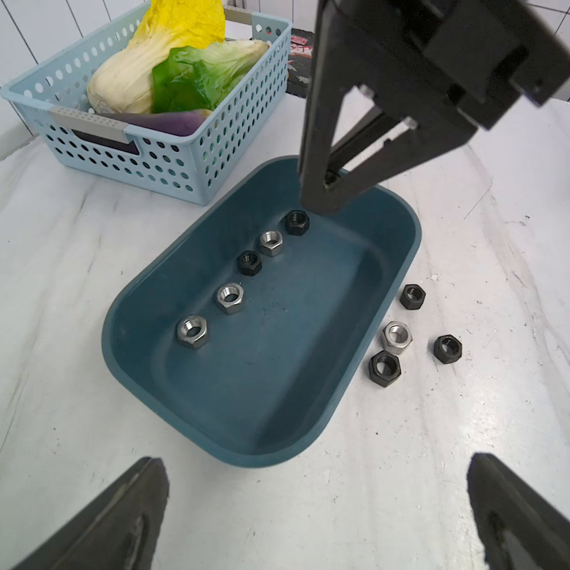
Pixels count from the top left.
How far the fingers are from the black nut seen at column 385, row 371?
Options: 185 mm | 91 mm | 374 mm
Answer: 185 mm
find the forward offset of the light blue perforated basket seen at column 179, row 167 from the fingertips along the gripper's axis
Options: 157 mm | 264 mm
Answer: 264 mm
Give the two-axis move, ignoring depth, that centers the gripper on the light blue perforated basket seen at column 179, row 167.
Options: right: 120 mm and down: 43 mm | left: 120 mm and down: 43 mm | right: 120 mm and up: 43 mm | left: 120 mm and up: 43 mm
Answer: left: 120 mm and up: 43 mm
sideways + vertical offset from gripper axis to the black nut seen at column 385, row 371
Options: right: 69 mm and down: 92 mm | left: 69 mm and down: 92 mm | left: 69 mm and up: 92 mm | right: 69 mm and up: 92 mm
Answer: right: 69 mm and down: 92 mm
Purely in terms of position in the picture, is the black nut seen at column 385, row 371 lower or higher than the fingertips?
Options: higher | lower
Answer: higher
